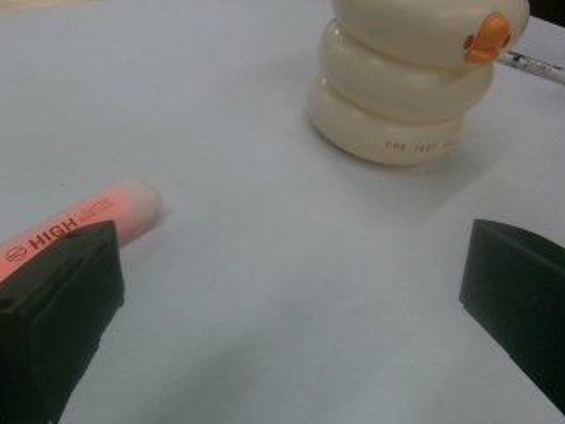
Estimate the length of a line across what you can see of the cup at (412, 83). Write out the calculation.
Physical size ≈ 9.7 cm
Opposite edges: (313, 83), (489, 83)
Size in pixels = 489 - 313 = 176 px
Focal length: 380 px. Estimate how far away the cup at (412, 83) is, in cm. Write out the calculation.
Depth = focal length · physical size / size in pixels = 380 · 9.7 / 176 = 20.9 cm
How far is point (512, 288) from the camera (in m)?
0.076
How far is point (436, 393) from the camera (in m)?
0.145
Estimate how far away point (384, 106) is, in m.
0.205
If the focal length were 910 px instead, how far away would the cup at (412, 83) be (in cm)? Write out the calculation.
Depth = focal length · physical size / size in pixels = 910 · 9.7 / 176 = 50.2 cm
